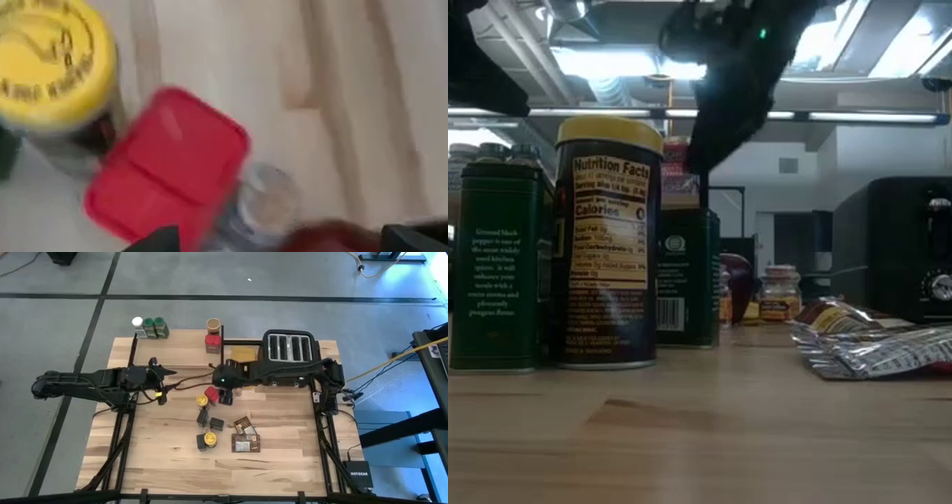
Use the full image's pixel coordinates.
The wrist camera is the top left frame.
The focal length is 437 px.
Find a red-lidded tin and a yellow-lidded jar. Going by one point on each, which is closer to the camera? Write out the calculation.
Red-lidded tin: pixel (166, 174), depth ≈ 17.5 cm
Yellow-lidded jar: pixel (39, 46), depth ≈ 14.6 cm
Depths: 14.6 < 17.5
Closer to the camera: yellow-lidded jar
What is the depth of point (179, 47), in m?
0.270
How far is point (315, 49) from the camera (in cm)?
29.0
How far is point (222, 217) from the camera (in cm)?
20.9
